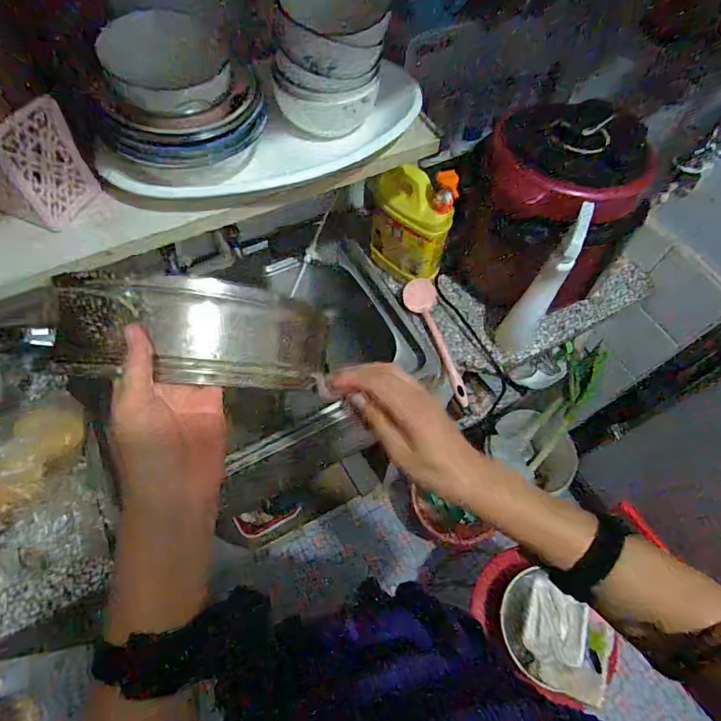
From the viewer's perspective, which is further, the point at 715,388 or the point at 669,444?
the point at 669,444

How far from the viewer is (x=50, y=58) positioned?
1.385ft

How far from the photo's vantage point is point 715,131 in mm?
668

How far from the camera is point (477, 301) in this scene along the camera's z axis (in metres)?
0.85

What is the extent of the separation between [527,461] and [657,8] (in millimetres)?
1098

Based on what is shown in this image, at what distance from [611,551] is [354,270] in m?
0.66

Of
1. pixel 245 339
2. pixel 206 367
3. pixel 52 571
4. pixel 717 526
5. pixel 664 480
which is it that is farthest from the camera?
pixel 664 480

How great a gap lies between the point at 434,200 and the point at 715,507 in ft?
2.87

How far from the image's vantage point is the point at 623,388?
107.9cm

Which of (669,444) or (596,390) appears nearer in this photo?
(669,444)

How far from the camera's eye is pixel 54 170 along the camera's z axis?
1.456ft

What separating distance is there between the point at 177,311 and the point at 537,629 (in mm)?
857

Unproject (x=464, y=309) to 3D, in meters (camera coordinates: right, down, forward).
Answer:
(0.202, -0.099, 0.862)

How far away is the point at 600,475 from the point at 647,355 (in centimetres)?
40.3

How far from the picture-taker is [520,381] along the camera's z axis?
106.7 cm

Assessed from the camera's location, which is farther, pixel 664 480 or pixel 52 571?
pixel 664 480

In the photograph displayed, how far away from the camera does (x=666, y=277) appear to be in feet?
2.85

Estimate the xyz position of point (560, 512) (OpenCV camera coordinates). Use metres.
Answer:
(0.180, 0.136, 0.399)

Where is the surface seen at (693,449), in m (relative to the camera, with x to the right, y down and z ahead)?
(0.722, 0.192, 0.965)

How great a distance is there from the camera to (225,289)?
1.383 feet

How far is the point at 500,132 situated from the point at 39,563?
95.2cm

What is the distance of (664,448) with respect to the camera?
3.380 ft

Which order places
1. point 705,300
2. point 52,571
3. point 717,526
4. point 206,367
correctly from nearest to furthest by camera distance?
point 206,367 → point 52,571 → point 705,300 → point 717,526
